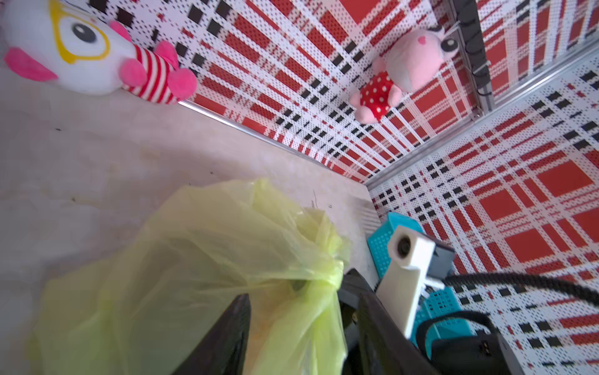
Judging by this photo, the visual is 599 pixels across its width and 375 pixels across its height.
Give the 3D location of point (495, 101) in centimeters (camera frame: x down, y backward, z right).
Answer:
(-24.2, -64.6, 59.4)

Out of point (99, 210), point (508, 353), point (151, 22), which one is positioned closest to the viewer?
point (508, 353)

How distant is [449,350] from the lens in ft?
0.685

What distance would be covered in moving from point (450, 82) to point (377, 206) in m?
0.477

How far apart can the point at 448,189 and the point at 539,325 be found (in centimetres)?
38.0

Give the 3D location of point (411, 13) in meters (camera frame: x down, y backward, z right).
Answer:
(-0.309, -0.403, 0.209)

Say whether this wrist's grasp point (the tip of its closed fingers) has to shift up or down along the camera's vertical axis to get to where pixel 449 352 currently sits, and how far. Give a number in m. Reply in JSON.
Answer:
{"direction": "down", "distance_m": 0.104}

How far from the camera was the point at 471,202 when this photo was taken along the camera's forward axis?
66.7 cm

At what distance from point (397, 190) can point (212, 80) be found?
2.399 ft

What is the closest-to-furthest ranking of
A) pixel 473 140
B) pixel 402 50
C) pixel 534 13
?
pixel 402 50, pixel 534 13, pixel 473 140

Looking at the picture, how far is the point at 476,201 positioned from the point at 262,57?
72.7 cm

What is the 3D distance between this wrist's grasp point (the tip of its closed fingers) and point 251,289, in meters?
0.099

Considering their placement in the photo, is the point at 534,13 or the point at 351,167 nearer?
the point at 534,13

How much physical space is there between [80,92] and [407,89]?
0.529 metres

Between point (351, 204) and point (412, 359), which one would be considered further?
point (351, 204)

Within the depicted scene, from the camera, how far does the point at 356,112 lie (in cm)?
45.9

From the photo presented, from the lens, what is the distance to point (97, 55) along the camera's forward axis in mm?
255

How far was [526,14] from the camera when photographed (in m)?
0.446

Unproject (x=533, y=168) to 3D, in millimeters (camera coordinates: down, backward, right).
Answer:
(-43, -583, 640)

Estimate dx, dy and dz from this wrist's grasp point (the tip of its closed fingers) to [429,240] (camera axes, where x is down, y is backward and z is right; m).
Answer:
(-0.005, -0.092, 0.113)

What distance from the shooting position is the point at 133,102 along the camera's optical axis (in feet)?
1.115

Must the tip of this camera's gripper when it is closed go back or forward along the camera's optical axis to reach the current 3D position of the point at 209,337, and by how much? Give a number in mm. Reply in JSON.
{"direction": "back", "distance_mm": 27}

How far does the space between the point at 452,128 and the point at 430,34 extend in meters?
0.455

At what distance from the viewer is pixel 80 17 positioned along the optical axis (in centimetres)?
25.1

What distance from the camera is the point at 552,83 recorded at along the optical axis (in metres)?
0.591

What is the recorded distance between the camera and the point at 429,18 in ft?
1.369

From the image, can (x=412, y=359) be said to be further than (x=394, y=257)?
No
